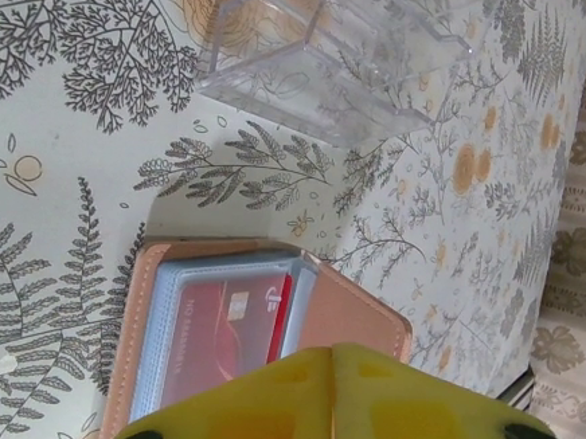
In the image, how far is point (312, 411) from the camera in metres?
0.07

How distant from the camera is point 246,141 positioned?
0.21 metres

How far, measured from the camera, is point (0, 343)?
157 mm

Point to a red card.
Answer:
[241,320]

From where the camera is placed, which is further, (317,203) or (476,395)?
(317,203)

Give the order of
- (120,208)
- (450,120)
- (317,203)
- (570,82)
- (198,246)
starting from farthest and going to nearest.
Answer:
(570,82) > (450,120) > (317,203) > (198,246) > (120,208)

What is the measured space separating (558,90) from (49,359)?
55.9 centimetres

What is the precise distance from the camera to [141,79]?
0.558 ft

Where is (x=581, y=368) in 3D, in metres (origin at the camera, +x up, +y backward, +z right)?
(-0.204, -0.706, 0.394)

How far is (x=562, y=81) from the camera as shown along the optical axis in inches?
21.83

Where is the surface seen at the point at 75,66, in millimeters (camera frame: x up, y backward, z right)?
(45, -153, -63)

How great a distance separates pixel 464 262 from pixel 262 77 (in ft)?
0.95

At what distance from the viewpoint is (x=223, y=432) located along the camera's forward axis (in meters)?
0.07

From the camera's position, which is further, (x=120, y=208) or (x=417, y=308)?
(x=417, y=308)

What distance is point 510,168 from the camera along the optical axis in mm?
475

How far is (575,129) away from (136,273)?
69.5 centimetres

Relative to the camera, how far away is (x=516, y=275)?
564 mm

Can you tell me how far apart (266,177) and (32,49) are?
0.349ft
